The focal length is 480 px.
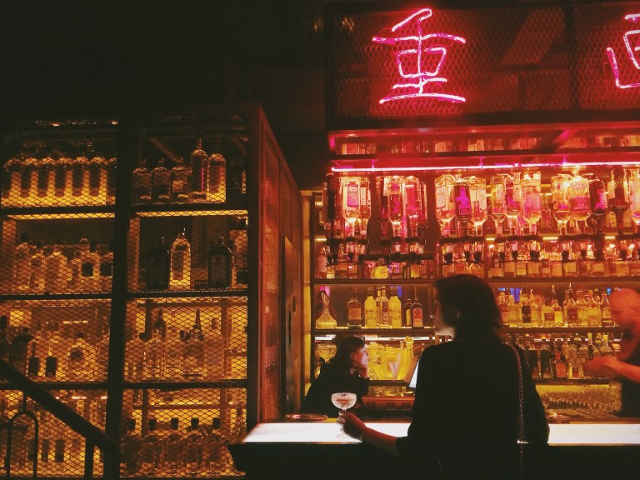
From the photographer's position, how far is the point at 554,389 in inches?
176

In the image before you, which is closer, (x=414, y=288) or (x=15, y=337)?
(x=15, y=337)

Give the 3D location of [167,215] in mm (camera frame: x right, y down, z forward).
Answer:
(-968, -156, 3062)

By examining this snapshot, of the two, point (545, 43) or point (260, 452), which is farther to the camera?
point (545, 43)

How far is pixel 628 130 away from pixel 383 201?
151 centimetres

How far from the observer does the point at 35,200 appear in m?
3.06

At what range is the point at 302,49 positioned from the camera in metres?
4.07

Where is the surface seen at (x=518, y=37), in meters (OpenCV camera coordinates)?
(1.35, -1.38, 3.28)

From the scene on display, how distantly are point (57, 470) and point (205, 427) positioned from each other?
872 millimetres

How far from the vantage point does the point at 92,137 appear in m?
3.15

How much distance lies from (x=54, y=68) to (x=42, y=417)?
217 cm

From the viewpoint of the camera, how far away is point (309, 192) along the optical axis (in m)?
4.99

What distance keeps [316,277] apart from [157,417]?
2.23 metres

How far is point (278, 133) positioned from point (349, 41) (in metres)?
1.90

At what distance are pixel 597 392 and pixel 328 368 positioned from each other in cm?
252

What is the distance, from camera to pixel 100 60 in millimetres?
2992

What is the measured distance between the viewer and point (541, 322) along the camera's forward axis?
459 cm

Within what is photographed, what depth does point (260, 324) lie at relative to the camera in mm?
2693

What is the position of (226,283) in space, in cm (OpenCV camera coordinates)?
(-55, 26, 282)

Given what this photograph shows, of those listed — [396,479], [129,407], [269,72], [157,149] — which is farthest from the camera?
[269,72]

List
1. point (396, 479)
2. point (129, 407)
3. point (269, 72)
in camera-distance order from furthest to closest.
point (269, 72)
point (129, 407)
point (396, 479)

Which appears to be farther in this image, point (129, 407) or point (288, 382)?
point (288, 382)

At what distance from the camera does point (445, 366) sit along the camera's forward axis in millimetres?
1689
